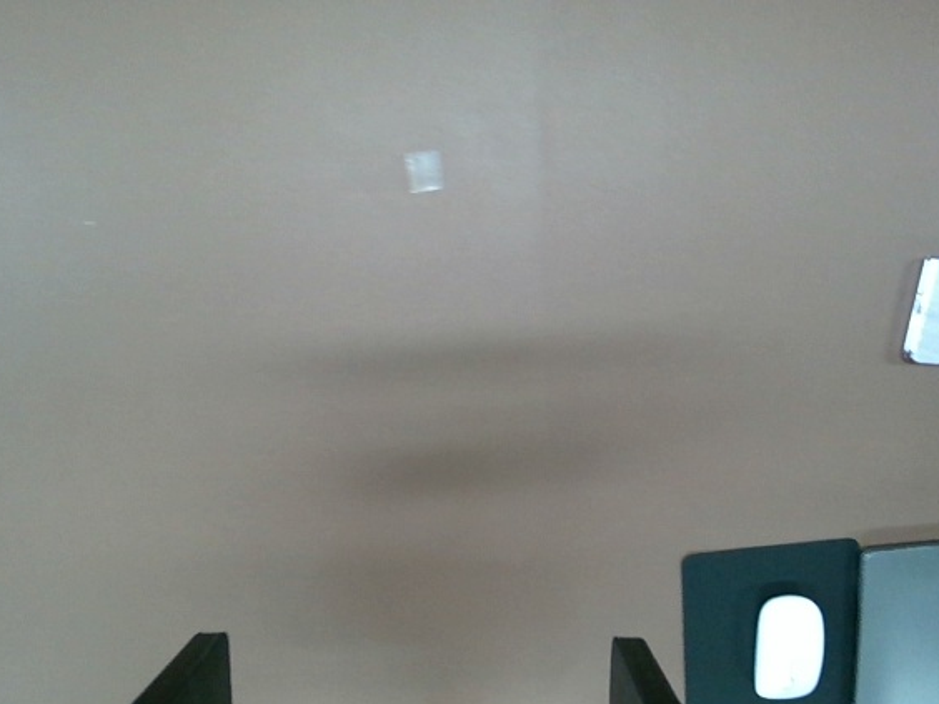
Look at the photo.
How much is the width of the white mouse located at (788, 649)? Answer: I'd put it at 0.060 m.
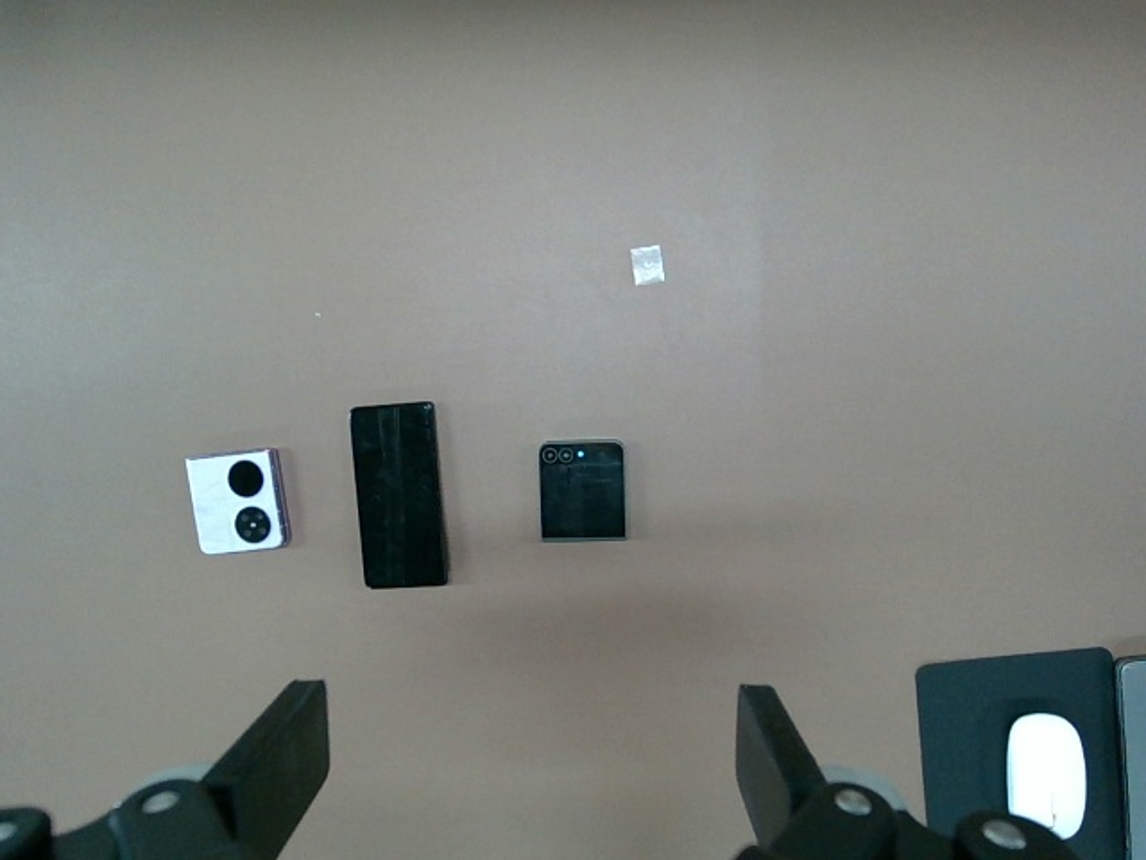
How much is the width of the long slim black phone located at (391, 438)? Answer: I'd put it at 0.072 m.
